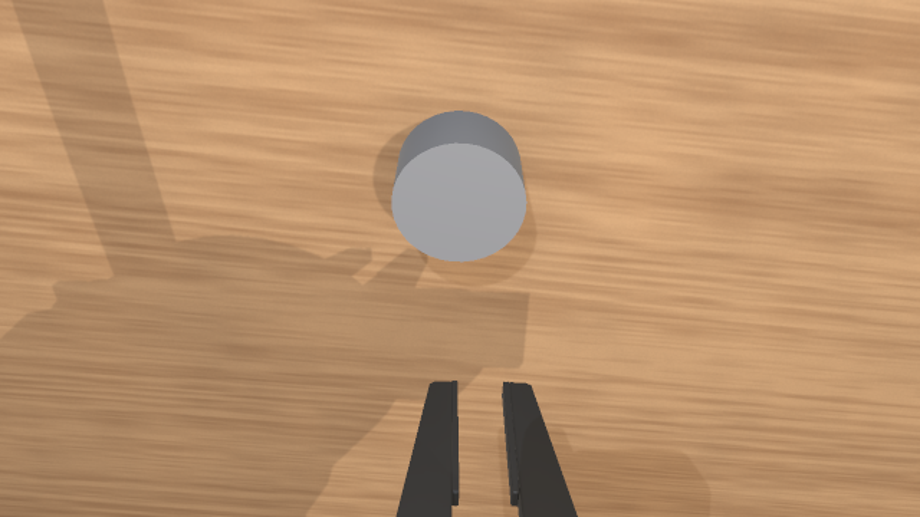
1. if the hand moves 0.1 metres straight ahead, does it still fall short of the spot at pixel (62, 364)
No.
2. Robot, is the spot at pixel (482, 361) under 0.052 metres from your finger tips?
No.
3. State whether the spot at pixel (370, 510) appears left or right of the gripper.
Left.
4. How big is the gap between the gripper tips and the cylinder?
0.063 metres.
